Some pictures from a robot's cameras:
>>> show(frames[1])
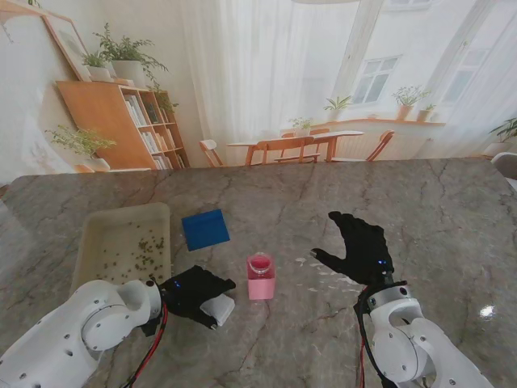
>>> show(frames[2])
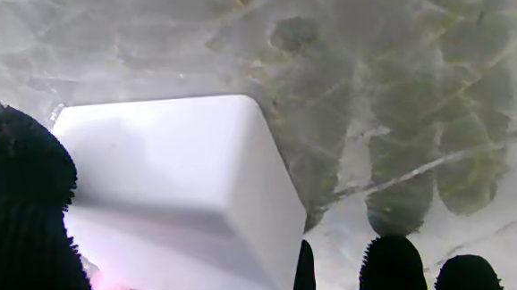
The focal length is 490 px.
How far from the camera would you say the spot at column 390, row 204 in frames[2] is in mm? 139
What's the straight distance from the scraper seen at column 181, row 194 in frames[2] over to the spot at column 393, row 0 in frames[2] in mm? 53
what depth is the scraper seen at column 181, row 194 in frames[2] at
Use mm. 98
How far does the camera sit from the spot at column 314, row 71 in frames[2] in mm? 104
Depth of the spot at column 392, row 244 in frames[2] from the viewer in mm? 146
